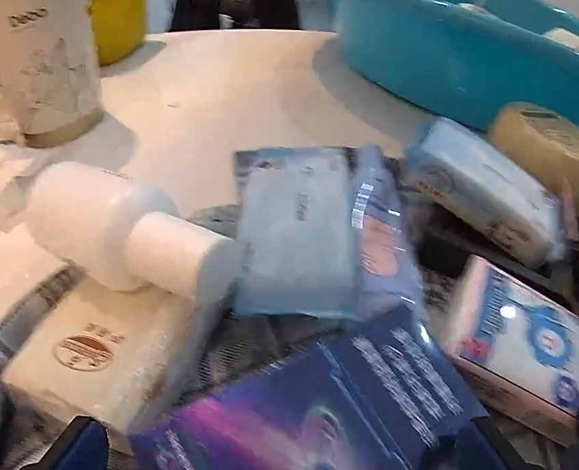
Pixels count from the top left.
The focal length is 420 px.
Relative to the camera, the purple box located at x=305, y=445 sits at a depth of 10 centimeters.
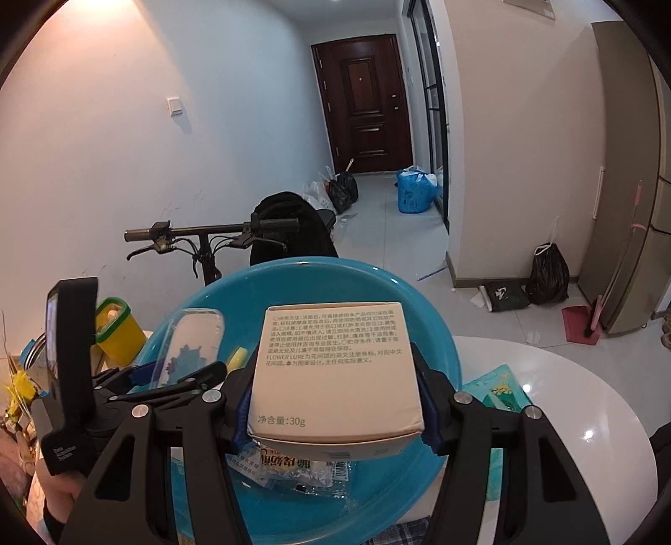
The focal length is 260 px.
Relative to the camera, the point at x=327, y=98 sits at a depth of 300 centimeters.
